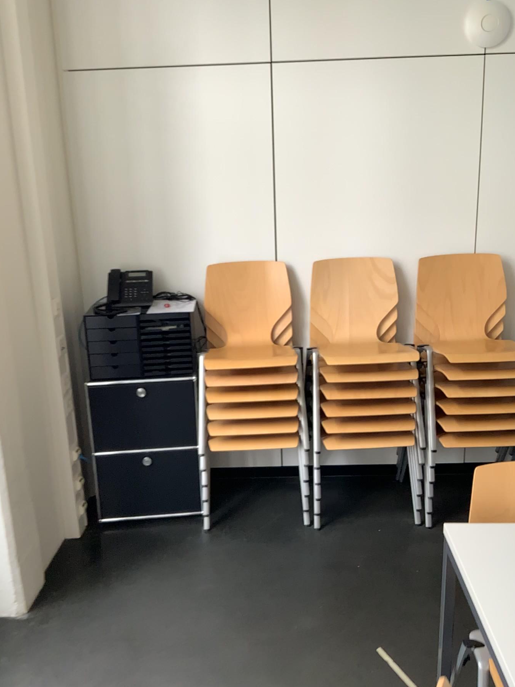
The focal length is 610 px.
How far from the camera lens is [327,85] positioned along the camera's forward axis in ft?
9.47

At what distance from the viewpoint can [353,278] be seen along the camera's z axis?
119 inches

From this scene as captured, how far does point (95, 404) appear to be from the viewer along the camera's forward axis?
9.47 ft

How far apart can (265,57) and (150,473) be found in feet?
6.71

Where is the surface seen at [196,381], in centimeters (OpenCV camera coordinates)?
(-29, 18, 290)

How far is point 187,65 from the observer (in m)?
2.88

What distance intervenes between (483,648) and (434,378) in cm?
124

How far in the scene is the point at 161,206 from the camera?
3.05m

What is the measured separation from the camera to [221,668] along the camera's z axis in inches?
82.7

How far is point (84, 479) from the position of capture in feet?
10.6

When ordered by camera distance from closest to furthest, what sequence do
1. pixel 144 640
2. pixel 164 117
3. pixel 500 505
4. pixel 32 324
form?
pixel 500 505 → pixel 144 640 → pixel 32 324 → pixel 164 117

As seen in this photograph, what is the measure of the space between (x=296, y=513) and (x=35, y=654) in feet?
4.33

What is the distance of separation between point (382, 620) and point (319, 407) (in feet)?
2.86

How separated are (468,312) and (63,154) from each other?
83.8 inches

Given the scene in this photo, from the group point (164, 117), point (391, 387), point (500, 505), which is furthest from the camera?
point (164, 117)

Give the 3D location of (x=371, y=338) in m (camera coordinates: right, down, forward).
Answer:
(0.57, -0.03, 3.06)

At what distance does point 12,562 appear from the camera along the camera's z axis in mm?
2322

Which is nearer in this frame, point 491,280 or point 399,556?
point 399,556

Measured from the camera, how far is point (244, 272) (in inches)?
120

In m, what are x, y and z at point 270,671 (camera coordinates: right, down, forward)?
(0.04, 1.10, 2.08)

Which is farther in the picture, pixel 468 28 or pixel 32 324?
pixel 468 28

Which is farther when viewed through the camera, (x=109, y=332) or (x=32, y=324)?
(x=109, y=332)

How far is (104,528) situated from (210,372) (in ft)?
3.11
